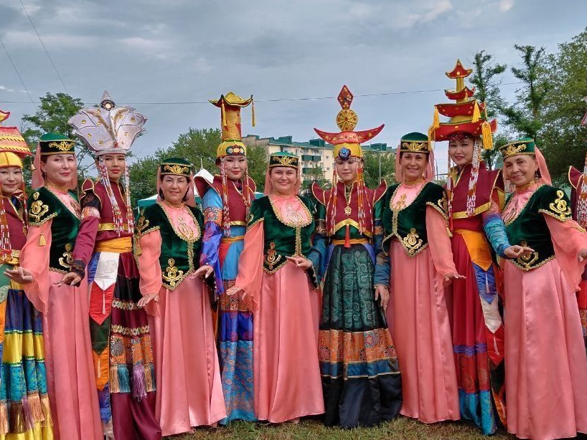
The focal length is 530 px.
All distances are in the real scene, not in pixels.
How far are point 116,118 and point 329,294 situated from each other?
2.21 meters

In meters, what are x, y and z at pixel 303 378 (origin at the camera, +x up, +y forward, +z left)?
(-1.31, 4.43, -0.08)

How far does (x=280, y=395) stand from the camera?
4369mm

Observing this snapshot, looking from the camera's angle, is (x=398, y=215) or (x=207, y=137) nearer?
(x=398, y=215)

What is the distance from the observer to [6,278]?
137 inches

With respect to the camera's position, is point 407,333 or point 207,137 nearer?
point 407,333

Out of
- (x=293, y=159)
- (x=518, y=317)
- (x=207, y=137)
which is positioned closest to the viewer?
(x=518, y=317)

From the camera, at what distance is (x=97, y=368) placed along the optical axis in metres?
3.89

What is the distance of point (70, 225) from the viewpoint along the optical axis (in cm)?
379

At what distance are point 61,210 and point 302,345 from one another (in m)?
2.14

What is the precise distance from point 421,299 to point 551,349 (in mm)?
986

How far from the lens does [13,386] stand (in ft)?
11.5

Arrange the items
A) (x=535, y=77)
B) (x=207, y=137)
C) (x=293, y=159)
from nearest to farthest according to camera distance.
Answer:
(x=293, y=159)
(x=535, y=77)
(x=207, y=137)

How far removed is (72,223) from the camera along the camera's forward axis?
380cm

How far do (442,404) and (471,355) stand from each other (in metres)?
0.47

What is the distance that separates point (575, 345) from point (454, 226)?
1200 millimetres

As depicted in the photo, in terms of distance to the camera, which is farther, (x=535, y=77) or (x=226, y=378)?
(x=535, y=77)

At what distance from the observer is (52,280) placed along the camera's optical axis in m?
3.71

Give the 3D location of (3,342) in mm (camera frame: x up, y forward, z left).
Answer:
(-804, 3499, 1903)

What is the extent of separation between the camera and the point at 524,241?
3.84 metres

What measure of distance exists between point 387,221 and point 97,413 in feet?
8.77

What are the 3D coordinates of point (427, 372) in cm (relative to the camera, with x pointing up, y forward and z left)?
(-121, 424, -106)

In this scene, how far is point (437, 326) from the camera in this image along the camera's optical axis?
423cm
